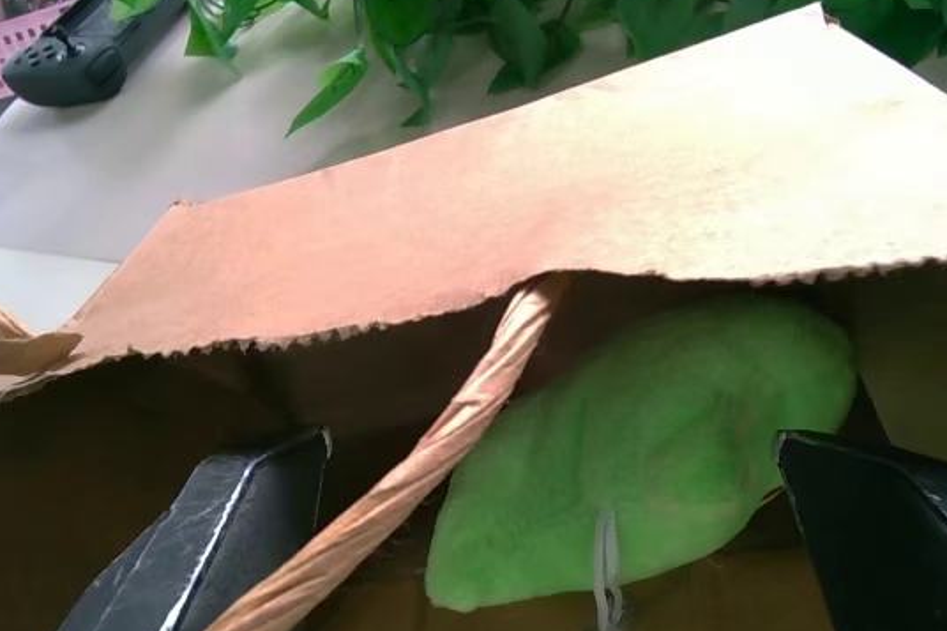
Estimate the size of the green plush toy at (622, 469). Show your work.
True span ≈ 8.8 cm
Edge pixels: (457, 610), (810, 310)
Span in the image = √((810 − 457)² + (610 − 310)²) = 463 px
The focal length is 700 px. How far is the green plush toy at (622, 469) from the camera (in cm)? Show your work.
Depth = focal length × true span / span in the image = 700 × 8.8 / 463 = 13.3 cm
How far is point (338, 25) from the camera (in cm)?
46.5
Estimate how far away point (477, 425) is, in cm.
7.2
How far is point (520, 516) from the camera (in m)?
0.14
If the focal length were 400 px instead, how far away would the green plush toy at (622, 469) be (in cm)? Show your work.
Depth = focal length × true span / span in the image = 400 × 8.8 / 463 = 7.6 cm
